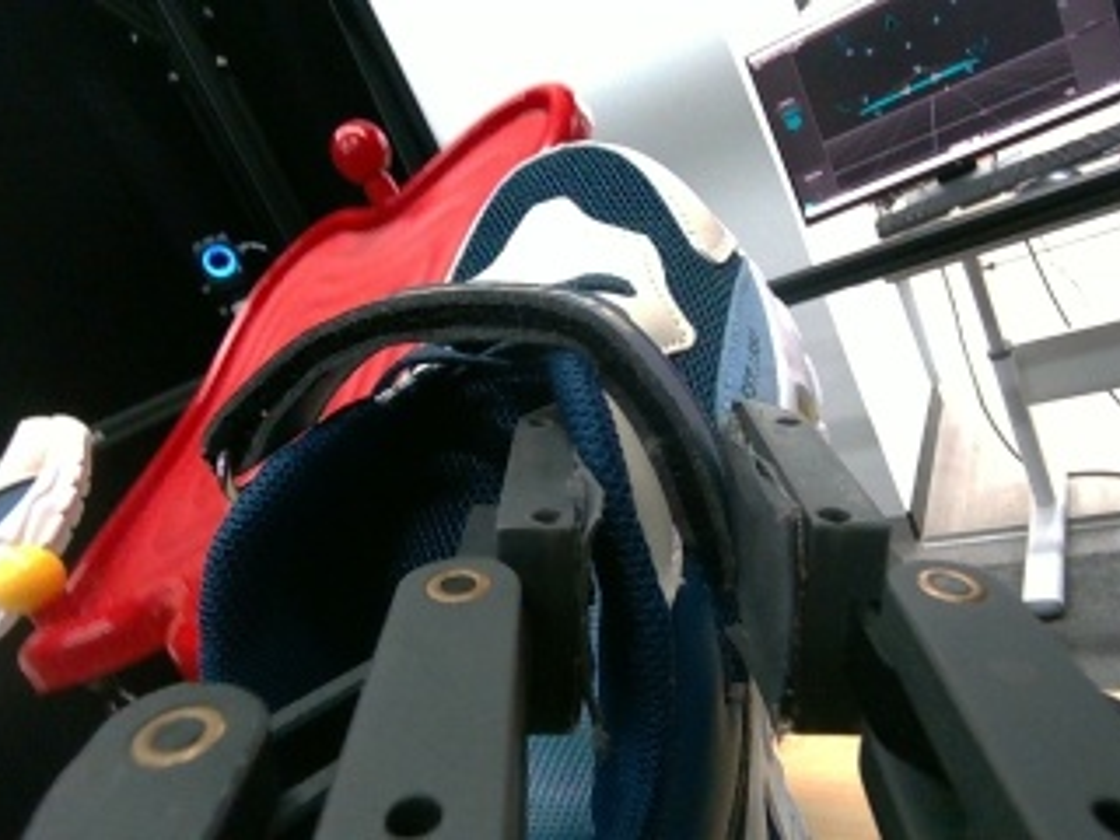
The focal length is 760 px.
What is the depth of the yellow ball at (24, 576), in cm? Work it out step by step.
True size ≈ 3.2 cm
Edge pixels: (24, 544), (24, 614)
Size in pixels = 614 - 544 = 70 px
Distance from the camera = focal length · true size / size in pixels = 760 · 3.2 / 70 = 34.7 cm
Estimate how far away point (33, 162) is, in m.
1.233
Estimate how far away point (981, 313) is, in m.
1.544
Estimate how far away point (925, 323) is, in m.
2.283
